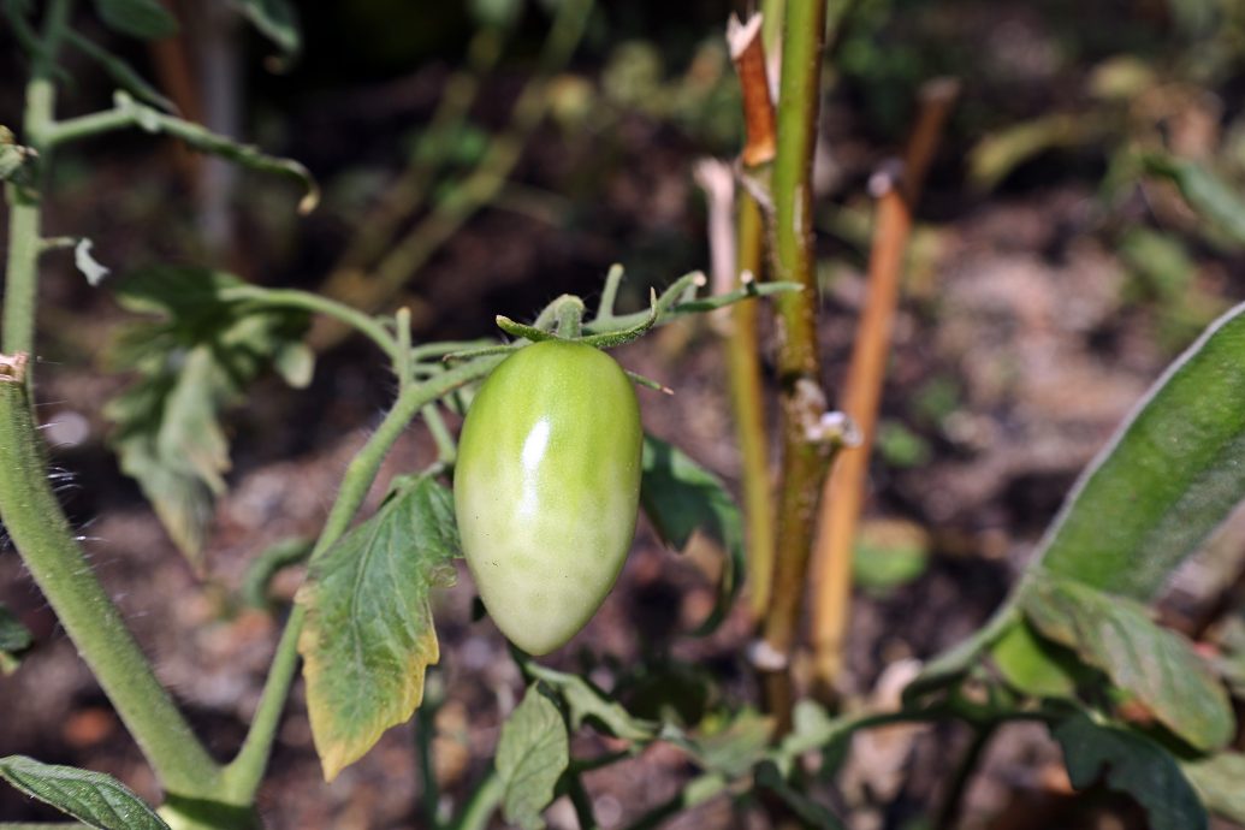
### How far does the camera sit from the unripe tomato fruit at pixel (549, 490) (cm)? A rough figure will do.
Around 27cm.

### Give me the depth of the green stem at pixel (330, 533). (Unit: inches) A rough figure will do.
Roughly 12in from the viewpoint.

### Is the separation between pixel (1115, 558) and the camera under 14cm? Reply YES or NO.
NO

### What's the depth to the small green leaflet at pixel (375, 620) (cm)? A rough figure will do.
It's 29cm away.

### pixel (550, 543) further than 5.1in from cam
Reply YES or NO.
YES

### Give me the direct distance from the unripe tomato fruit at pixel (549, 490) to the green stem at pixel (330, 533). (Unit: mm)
Roughly 47mm in a straight line.

